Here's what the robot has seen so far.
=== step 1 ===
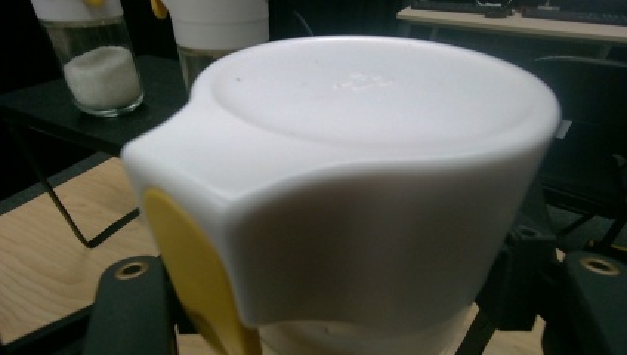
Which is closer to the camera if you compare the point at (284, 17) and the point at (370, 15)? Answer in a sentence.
It's the point at (284, 17).
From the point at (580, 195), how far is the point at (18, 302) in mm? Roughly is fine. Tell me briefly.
~1191 millimeters
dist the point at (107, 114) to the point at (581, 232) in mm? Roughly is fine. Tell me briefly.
Roughly 1446 millimeters in a straight line.
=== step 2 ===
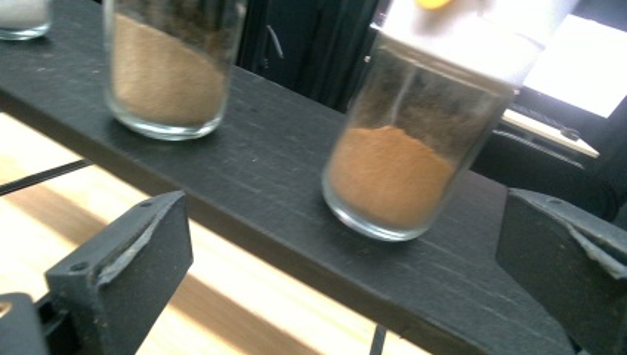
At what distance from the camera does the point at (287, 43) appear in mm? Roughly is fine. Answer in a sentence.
It's about 2107 millimeters away.
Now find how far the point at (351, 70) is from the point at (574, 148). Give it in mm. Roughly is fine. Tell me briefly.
About 1544 millimeters, straight-line.
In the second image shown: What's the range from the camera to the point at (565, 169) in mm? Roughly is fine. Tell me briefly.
792 millimeters or so.
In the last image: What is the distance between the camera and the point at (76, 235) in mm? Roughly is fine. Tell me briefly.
Approximately 316 millimeters.
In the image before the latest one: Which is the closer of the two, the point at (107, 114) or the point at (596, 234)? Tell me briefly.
Looks like the point at (107, 114).
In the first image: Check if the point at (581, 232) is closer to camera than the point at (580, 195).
No.
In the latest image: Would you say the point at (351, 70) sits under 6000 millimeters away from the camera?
Yes.
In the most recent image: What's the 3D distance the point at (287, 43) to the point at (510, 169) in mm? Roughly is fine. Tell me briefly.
Roughly 1679 millimeters.
